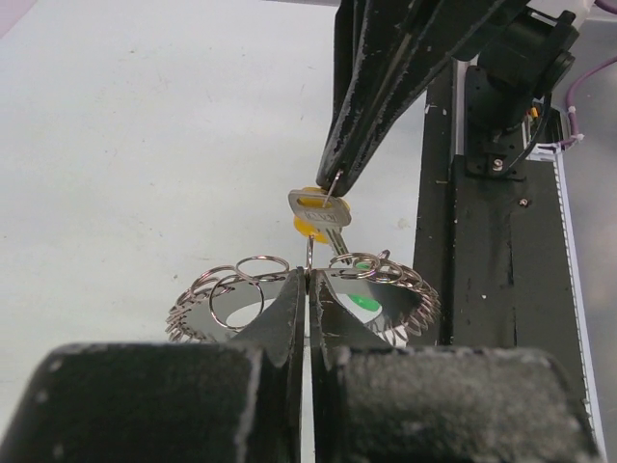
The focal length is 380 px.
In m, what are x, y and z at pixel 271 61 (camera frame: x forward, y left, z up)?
(0.573, 0.062, 0.265)

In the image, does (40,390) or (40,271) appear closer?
(40,390)

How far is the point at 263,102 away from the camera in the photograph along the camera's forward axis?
53.1 cm

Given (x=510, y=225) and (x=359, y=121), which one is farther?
(x=510, y=225)

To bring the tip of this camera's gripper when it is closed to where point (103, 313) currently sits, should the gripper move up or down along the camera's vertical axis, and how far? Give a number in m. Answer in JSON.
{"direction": "down", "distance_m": 0.065}

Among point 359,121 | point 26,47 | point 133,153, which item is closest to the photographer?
point 359,121

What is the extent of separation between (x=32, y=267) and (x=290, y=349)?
45.9 cm

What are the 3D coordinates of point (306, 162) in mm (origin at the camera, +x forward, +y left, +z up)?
(475, 7, 91)

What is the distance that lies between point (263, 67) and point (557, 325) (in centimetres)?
50.6

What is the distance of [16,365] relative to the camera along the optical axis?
36.5cm

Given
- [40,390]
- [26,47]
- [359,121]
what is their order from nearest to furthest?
[40,390], [359,121], [26,47]

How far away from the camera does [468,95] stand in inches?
19.65

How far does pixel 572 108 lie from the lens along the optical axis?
489 millimetres

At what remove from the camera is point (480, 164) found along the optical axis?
17.74 inches

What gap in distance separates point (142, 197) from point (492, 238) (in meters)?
0.411

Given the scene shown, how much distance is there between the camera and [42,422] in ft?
0.101

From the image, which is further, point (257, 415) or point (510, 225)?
point (510, 225)

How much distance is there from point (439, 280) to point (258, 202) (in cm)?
22.2

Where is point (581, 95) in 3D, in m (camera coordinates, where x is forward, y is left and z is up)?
(0.514, -0.372, 0.191)

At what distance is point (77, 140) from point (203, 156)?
182mm

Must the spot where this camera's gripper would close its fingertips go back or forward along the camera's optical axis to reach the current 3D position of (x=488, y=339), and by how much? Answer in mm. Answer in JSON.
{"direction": "forward", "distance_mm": 210}

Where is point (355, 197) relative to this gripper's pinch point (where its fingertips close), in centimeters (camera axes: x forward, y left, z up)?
(29.8, -5.3, 6.2)

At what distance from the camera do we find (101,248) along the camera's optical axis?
42.5 cm

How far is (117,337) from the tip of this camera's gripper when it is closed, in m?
0.308

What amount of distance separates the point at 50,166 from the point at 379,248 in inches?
17.06

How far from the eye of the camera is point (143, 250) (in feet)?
1.382

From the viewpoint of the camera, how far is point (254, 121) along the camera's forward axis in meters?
0.514
